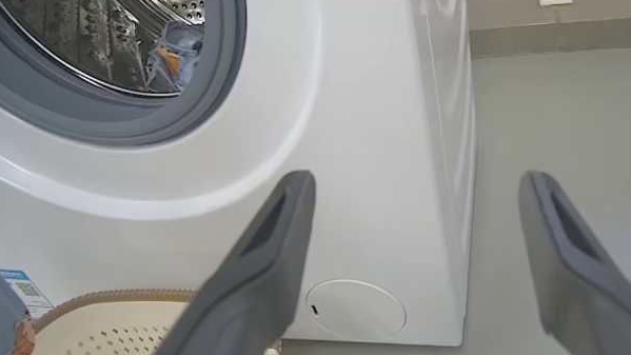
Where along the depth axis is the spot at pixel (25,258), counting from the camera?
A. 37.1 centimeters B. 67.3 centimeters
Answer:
B.
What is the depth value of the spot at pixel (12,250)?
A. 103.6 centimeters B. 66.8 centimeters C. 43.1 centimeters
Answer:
B.
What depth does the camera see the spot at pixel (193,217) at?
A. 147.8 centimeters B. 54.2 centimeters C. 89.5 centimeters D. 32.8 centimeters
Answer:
B.
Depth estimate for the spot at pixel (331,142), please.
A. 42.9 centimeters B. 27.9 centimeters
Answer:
A.
